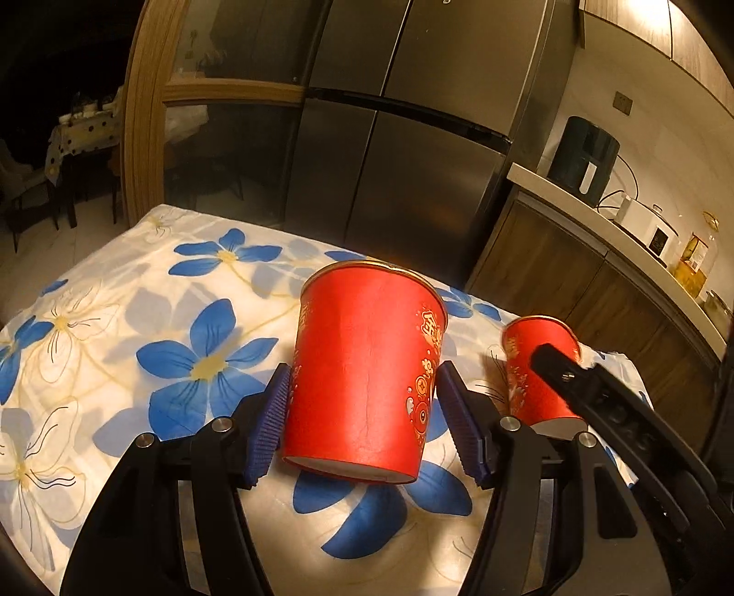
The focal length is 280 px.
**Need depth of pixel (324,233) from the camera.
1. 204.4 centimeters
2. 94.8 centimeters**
2

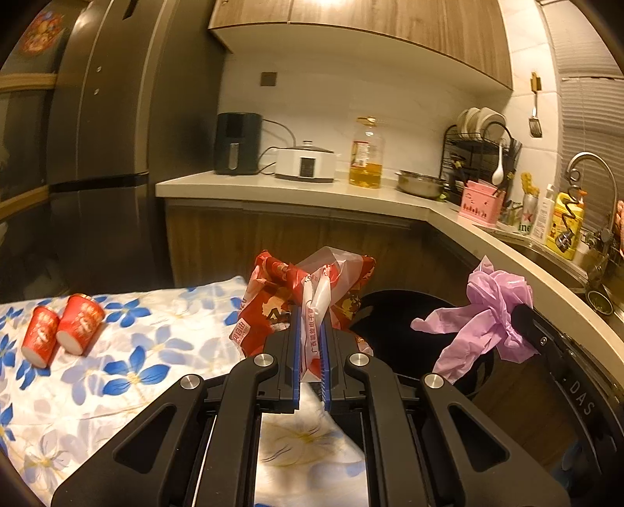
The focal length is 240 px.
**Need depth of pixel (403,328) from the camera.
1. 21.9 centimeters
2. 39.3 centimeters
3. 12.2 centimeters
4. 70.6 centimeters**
2

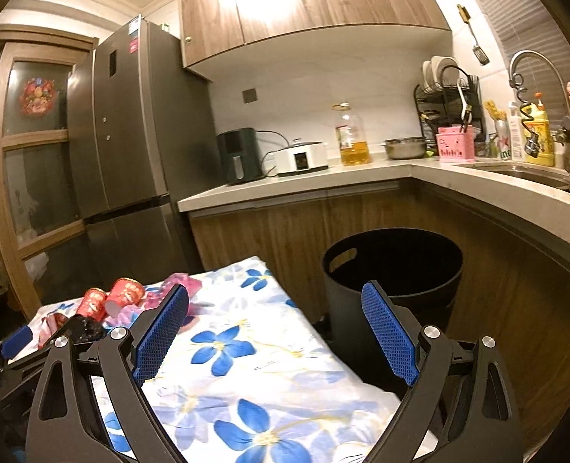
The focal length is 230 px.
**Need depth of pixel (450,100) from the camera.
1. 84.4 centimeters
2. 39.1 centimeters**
1

